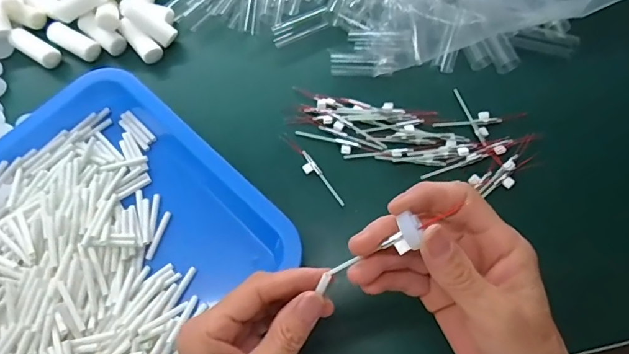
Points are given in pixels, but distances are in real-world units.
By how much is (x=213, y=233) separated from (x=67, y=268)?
111 millimetres

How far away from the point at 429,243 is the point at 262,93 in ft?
0.899

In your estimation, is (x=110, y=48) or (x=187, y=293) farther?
(x=110, y=48)

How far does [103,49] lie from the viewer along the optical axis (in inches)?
17.52

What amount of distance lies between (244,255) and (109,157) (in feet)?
0.490

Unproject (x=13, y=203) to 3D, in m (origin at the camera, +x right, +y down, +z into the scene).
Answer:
(-0.243, 0.021, 0.371)

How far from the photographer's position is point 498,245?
24.4cm

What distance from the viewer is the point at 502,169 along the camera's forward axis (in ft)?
1.263

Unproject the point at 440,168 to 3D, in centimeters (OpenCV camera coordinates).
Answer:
(10.8, -0.8, 39.3)

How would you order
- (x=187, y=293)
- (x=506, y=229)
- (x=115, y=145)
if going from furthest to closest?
(x=115, y=145)
(x=187, y=293)
(x=506, y=229)

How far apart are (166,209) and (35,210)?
0.098m

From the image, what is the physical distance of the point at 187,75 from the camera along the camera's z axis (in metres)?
0.461

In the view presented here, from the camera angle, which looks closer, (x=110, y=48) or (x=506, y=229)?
(x=506, y=229)

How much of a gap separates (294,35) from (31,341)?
13.15 inches

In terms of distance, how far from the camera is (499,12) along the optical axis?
431 mm

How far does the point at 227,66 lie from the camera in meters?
0.464

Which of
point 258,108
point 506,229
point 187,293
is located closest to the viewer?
point 506,229

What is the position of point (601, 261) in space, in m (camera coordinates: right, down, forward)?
(0.296, 0.087, 0.476)

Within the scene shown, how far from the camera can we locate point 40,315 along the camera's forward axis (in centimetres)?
33.1

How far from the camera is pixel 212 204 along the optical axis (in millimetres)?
386

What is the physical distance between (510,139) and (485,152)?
2.4 centimetres

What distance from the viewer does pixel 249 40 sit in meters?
0.462
